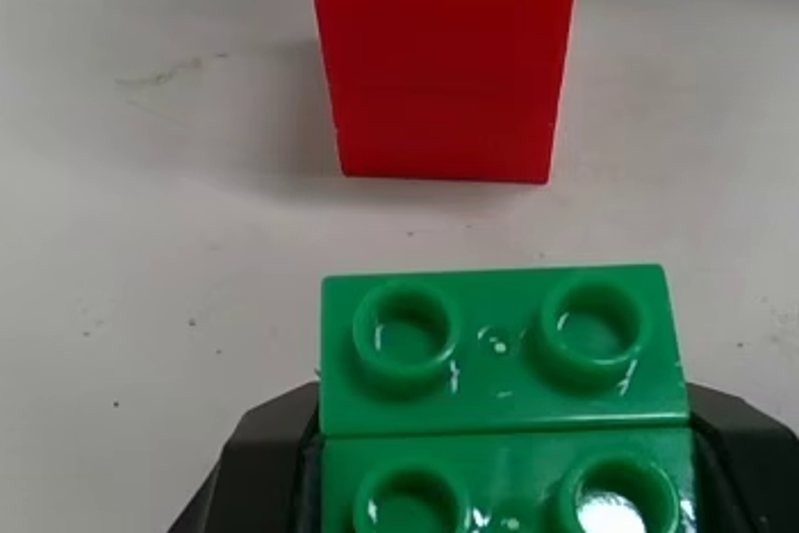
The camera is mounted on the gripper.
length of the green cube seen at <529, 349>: 1.3 inches.
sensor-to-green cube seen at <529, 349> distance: 3.2 inches.
